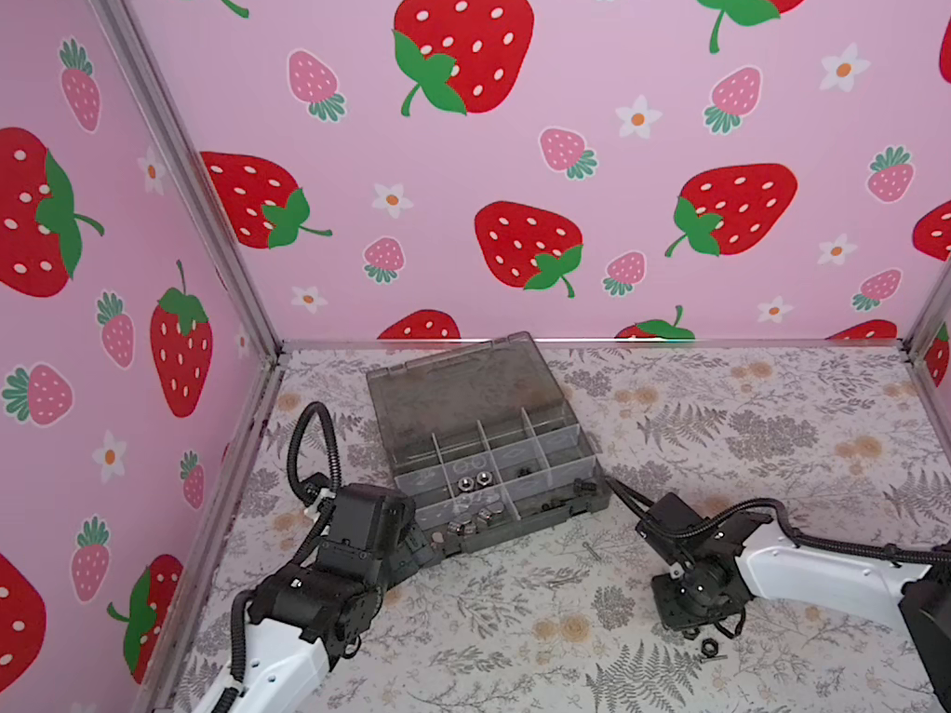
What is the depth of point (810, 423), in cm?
112.6
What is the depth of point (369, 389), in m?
1.154
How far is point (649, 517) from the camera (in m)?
0.747
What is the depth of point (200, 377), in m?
1.053
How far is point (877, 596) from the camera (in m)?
0.521
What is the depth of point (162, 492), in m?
0.981
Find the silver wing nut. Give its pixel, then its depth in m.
(463, 528), 0.982 m
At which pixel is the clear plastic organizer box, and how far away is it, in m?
(489, 446), 1.022 m
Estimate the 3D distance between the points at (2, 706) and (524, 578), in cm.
57.4
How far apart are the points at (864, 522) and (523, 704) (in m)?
0.561
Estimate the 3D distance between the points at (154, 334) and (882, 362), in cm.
117.0
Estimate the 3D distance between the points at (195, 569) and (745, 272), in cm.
98.6
